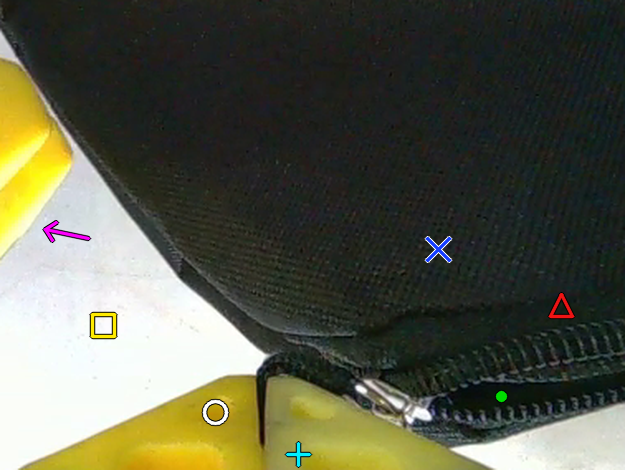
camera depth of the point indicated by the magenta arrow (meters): 0.247
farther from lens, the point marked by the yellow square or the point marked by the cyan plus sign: point marked by the yellow square
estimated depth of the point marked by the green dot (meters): 0.115
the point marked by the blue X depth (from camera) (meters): 0.124
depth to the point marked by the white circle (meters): 0.082
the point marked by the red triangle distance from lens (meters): 0.117
